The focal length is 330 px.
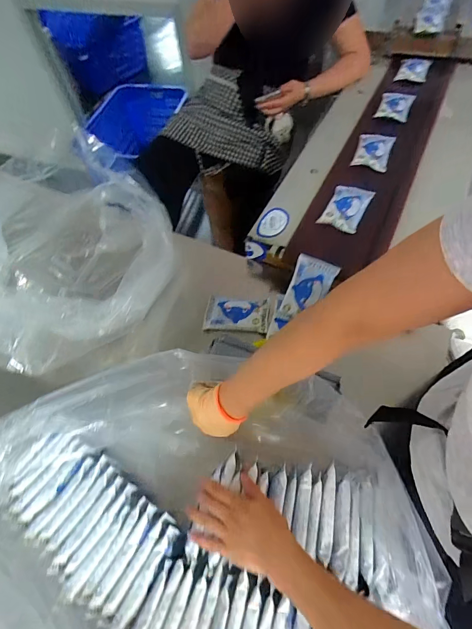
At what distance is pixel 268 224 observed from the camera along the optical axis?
2.577 ft

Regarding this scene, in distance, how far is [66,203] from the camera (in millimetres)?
989

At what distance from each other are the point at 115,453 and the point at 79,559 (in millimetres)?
142

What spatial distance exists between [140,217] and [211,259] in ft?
0.697

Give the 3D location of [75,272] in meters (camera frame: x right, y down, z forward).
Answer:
(-0.398, -0.104, 0.824)

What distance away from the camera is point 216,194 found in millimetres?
1427

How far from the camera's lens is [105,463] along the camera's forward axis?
0.527m

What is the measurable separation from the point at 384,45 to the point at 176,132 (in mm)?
785

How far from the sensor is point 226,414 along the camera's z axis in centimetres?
43.0

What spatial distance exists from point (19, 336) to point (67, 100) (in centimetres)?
186.4

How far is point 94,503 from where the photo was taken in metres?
0.498

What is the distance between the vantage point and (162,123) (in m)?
2.346

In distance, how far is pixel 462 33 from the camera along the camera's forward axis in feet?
3.754

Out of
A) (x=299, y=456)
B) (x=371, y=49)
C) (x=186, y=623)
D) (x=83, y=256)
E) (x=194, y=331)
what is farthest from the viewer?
(x=371, y=49)

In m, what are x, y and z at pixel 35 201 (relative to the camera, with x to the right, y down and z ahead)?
(-0.581, -0.325, 0.959)

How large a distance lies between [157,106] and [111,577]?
2493 millimetres

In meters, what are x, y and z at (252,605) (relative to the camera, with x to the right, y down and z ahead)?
(0.021, 0.371, 0.423)

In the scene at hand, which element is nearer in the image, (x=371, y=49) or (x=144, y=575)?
(x=144, y=575)

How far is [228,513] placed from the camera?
45.7cm

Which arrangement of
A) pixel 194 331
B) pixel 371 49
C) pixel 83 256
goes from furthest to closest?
pixel 371 49 → pixel 194 331 → pixel 83 256

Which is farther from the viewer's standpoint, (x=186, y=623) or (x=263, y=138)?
(x=263, y=138)

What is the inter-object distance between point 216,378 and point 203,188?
3.460 ft

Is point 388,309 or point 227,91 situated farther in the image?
point 227,91
